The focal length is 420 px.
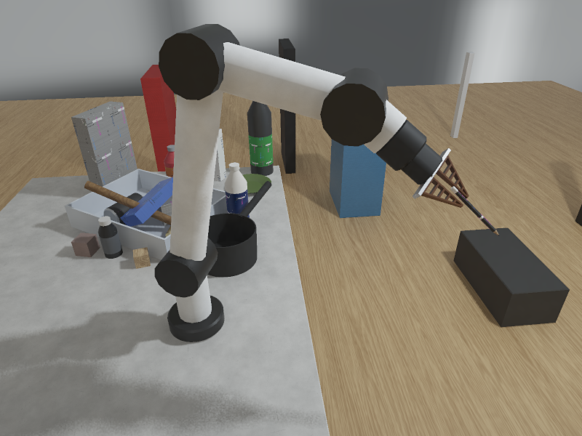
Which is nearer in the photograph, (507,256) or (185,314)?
(185,314)

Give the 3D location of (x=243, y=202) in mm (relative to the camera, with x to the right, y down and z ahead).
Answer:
(-143, -47, 1269)

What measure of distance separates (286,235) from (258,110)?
497mm

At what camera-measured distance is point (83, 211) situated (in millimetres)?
1248

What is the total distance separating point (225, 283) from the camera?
108.0cm

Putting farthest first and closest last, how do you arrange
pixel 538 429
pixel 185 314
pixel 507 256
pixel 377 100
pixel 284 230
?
pixel 507 256
pixel 538 429
pixel 284 230
pixel 185 314
pixel 377 100

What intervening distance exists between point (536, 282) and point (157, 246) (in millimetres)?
1710

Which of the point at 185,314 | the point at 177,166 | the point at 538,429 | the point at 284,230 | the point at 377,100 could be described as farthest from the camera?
the point at 538,429

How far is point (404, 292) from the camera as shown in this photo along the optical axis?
2217mm

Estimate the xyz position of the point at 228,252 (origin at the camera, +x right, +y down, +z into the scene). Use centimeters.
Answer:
(-15.7, 8.6, 105.8)

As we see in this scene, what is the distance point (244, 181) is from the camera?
1.254 meters

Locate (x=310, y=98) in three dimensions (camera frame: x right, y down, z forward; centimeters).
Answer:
(2.8, -17.5, 62.1)

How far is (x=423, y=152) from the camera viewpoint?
642 mm

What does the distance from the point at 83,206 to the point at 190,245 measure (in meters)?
0.708

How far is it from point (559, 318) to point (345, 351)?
1.070 meters

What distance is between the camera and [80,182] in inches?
62.54

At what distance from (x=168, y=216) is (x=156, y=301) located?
0.323 metres

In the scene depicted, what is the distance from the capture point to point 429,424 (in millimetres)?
1586

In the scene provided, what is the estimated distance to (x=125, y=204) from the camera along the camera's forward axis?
124.5 centimetres

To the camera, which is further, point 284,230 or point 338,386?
point 338,386

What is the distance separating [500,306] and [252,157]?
135.6 cm

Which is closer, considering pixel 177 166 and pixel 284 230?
pixel 177 166

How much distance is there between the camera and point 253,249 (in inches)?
43.93
